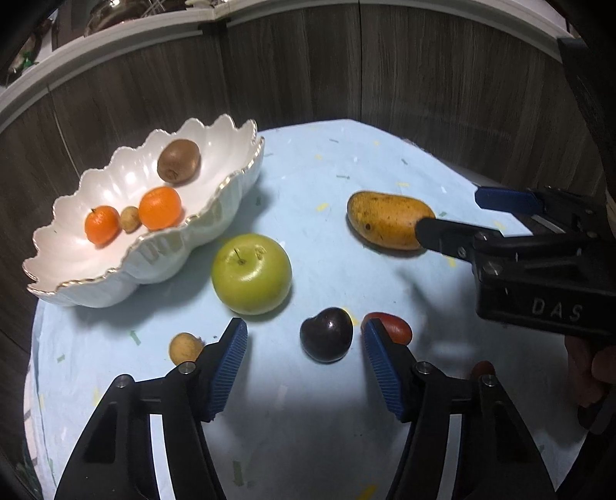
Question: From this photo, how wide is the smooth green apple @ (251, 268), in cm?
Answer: Around 4.5 centimetres, I'd say.

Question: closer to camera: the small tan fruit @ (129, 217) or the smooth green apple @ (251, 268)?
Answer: It looks like the smooth green apple is nearer.

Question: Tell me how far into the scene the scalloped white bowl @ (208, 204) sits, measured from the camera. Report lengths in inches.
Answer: I'd say 5.0 inches.

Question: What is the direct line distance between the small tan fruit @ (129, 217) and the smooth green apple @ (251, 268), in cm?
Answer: Approximately 17.3 centimetres.

